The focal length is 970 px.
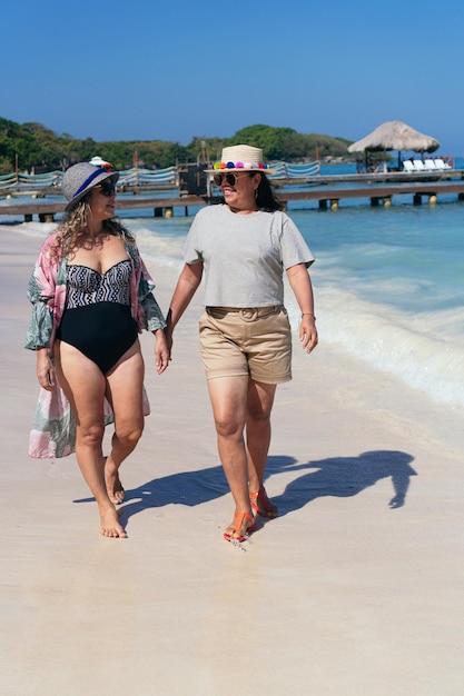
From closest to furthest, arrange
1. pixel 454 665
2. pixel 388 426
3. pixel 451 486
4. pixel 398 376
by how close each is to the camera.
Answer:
pixel 454 665 < pixel 451 486 < pixel 388 426 < pixel 398 376

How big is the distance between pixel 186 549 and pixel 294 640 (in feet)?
2.87

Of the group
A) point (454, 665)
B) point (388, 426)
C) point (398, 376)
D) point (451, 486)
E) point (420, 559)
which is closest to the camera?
point (454, 665)

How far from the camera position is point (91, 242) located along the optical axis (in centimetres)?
392

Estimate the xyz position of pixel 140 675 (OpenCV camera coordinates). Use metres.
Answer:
(-0.27, 0.98, 2.89)

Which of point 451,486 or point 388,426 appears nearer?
point 451,486

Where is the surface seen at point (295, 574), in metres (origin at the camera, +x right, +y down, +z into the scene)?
(0.24, 0.85, 3.65)

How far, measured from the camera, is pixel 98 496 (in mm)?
4047

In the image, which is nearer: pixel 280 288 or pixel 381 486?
pixel 280 288

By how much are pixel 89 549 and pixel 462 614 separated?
1.46m

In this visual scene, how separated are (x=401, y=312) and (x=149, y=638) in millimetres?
8660

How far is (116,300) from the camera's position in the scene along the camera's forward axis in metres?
3.92

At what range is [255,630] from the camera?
3162 mm

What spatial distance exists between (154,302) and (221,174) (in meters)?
0.62

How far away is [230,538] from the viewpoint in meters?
3.95

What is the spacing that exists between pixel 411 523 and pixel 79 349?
1653mm

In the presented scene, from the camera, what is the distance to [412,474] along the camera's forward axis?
5.11m

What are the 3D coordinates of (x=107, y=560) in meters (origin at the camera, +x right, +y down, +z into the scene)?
(-0.48, 0.82, 3.73)

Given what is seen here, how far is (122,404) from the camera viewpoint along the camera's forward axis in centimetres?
396

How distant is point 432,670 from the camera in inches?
115

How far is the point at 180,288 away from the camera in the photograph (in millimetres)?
4109

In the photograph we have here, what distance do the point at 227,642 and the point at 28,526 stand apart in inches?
50.8

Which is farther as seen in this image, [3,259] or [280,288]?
[3,259]
